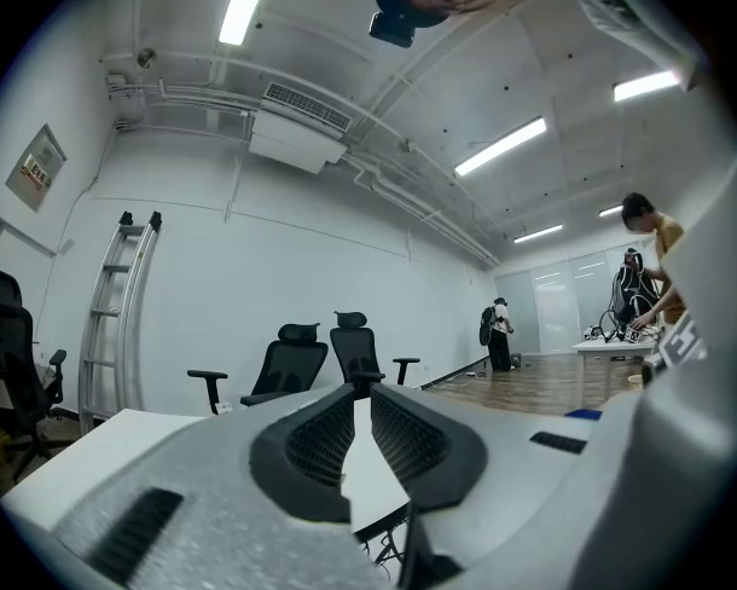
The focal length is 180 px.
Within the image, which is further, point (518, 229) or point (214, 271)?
point (518, 229)

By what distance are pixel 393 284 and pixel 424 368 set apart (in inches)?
57.64

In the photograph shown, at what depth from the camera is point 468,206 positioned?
11.159ft

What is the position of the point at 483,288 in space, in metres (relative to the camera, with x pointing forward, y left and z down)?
(5.035, -3.506, -0.191)

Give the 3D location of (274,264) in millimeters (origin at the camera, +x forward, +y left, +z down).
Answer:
(1694, 942, -309)

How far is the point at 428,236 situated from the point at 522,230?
10.876 ft

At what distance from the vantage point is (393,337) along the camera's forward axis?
249.6cm

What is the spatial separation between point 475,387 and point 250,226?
3.823m

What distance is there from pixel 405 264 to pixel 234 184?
2554 mm

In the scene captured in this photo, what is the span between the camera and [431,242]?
3540mm

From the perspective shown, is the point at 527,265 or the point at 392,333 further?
the point at 527,265

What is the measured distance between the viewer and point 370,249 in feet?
8.211

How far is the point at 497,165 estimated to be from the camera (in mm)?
2280

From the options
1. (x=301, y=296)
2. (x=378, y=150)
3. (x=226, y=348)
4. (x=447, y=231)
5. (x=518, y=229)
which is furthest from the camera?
(x=518, y=229)

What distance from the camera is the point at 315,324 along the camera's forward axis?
4.098 feet

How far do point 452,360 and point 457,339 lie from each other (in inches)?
18.58

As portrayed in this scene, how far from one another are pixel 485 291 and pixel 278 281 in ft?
18.278

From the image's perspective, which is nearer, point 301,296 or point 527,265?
point 301,296

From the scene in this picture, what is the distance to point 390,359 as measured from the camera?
2.404 m

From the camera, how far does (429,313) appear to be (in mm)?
3081

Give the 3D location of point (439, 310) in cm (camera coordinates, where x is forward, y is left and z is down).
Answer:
(328.2, -131.9, 28.5)

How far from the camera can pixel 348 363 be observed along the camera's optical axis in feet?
4.601

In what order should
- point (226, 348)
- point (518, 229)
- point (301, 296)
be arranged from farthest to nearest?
point (518, 229)
point (301, 296)
point (226, 348)
